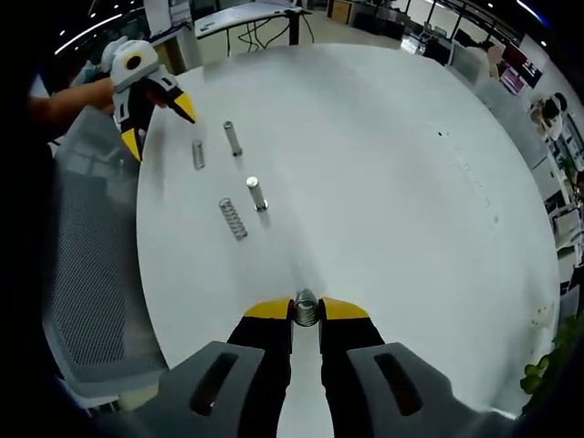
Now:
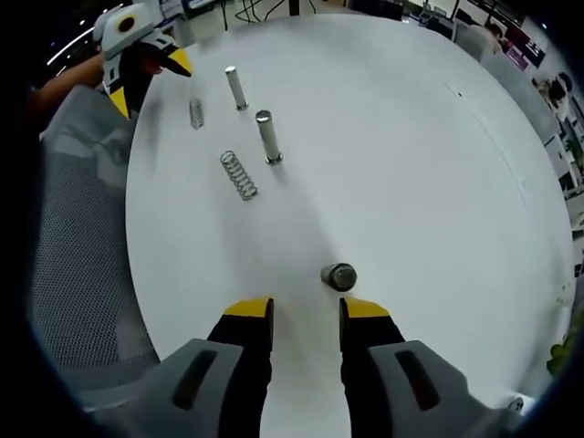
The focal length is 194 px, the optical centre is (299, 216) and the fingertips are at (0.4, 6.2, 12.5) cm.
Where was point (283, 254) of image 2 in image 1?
[266, 281]
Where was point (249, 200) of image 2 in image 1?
[240, 239]
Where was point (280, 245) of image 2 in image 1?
[264, 274]
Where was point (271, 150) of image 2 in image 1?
[259, 202]
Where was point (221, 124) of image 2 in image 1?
[219, 168]
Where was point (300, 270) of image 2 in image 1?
[279, 294]
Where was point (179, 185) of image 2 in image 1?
[184, 220]
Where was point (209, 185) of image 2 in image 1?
[209, 224]
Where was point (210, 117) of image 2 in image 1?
[210, 159]
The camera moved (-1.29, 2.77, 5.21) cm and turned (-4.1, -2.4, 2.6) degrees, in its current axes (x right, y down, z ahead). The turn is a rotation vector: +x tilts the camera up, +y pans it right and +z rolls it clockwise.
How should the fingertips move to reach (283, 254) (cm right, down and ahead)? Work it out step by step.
In image 1: (266, 281)
Lens distortion: too large to triangulate
Depth by eye: about 15.0 cm
Right of the camera = (x - centre x) * depth / focal length = (283 - 299) * 15.0 / 194 = -1.2 cm
Down from the camera = (y - centre y) * depth / focal length = (254 - 216) * 15.0 / 194 = 2.9 cm
From the fingertips = (right, down, depth) - fingertips = (-1.2, 2.9, 15.0) - (0.4, 6.2, 12.5) = (-1.6, -3.3, 2.5) cm
Is that point where the fingertips would close? no
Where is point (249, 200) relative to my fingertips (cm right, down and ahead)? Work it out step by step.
In image 1: (240, 239)
Lens distortion: too large to triangulate
Depth by eye: about 16.4 cm
Right of the camera = (x - centre x) * depth / focal length = (249 - 299) * 16.4 / 194 = -4.2 cm
Down from the camera = (y - centre y) * depth / focal length = (200 - 216) * 16.4 / 194 = -1.4 cm
From the fingertips = (right, down, depth) - fingertips = (-4.2, -1.4, 16.4) - (0.4, 6.2, 12.5) = (-4.6, -7.6, 3.9) cm
Is that point where the fingertips would close? no
